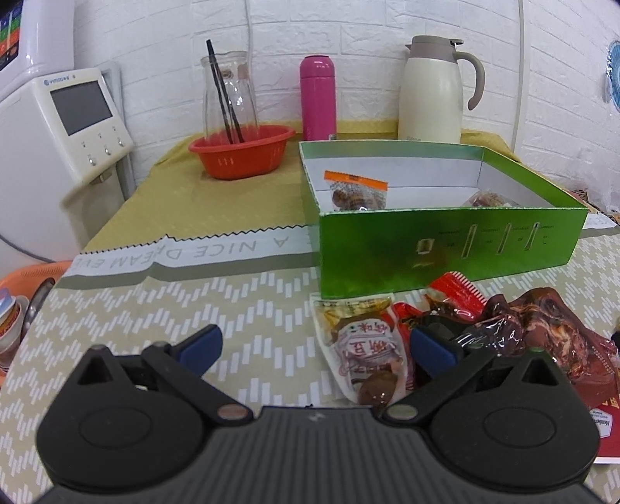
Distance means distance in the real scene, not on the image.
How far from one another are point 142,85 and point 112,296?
493mm

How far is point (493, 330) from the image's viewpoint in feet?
0.44

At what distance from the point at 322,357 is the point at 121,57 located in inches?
26.78

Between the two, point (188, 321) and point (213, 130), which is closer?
point (188, 321)

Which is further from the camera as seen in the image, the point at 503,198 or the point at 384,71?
the point at 384,71

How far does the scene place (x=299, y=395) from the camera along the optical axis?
5.80 inches

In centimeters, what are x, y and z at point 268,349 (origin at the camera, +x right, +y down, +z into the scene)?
(-3.2, 5.8, 17.4)

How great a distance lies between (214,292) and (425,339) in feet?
0.54

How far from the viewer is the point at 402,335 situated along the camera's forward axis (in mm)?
152

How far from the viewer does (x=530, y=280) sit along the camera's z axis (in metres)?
0.22

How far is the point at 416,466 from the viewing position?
0.04 meters

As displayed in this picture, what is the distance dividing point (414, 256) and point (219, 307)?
0.15 m

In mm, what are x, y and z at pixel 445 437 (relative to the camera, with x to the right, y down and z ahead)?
(26, 38, 48)

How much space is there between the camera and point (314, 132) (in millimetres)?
486

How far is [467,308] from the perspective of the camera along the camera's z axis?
0.587 ft

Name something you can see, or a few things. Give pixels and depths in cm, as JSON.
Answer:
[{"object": "orange-topped packet", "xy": [355, 190], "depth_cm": 24.2}, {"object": "dark brown packet", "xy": [543, 330], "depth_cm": 13.2}, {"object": "green box", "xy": [446, 248], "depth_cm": 19.4}, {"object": "red bowl", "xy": [242, 153], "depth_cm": 39.9}]

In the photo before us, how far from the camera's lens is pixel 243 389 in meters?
0.15

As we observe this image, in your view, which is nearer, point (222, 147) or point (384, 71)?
point (222, 147)
